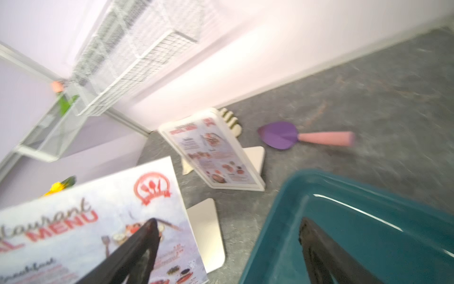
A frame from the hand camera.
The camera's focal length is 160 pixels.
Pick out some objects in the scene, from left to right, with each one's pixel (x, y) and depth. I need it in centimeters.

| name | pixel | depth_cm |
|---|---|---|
| green plastic object | [65, 104] | 65.0 |
| restaurant menu | [207, 148] | 32.3 |
| purple spatula | [280, 135] | 39.4 |
| green plastic object | [397, 239] | 21.9 |

